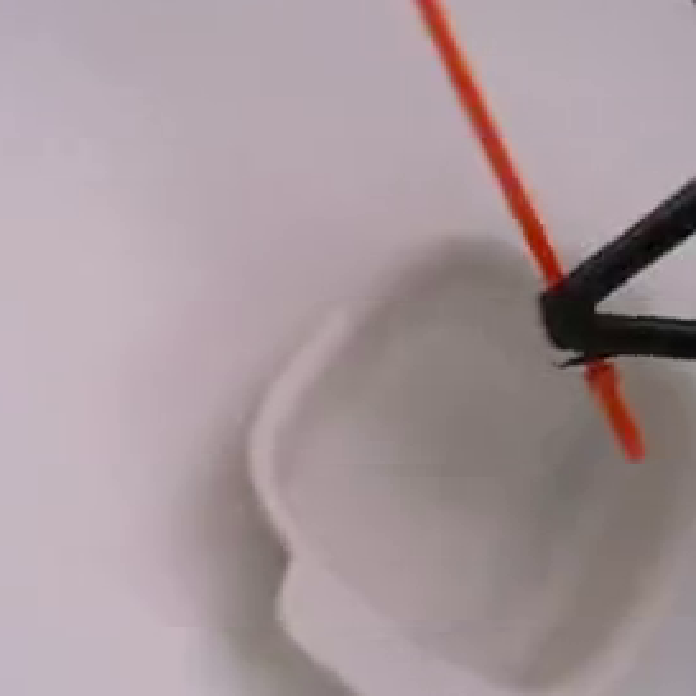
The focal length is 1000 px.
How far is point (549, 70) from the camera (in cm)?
62.3
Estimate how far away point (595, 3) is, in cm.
71.2
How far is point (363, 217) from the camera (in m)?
0.468
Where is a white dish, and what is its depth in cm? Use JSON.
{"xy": [478, 541], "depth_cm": 37.0}
